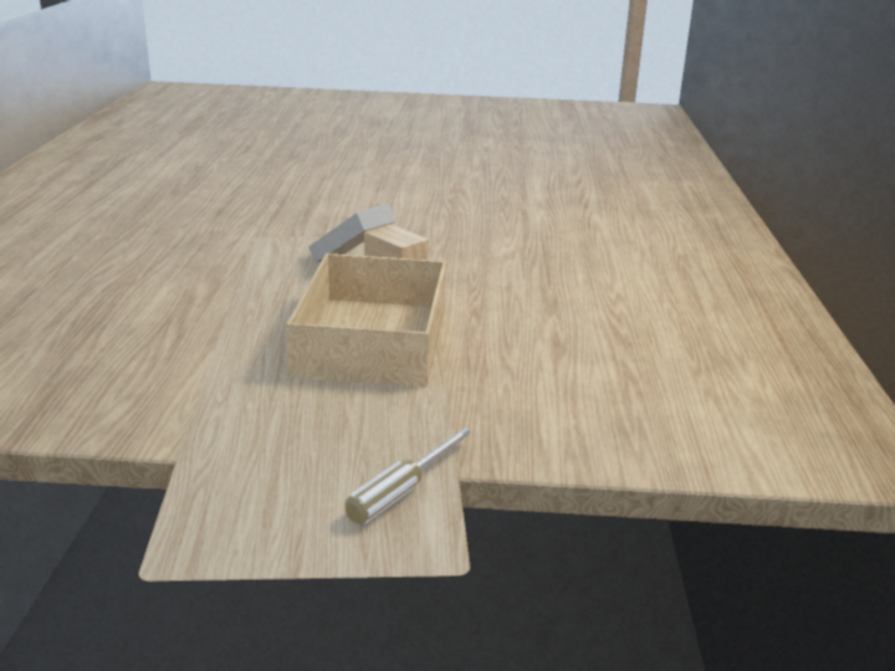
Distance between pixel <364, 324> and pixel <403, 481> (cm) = 31.2
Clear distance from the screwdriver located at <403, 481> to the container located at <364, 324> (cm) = 9.9
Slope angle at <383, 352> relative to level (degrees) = 90
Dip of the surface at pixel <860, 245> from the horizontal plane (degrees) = 90
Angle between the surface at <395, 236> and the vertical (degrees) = 89
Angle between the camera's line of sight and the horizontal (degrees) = 27
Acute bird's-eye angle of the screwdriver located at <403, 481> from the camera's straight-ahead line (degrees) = 36
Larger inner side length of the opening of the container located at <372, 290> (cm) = 17.5
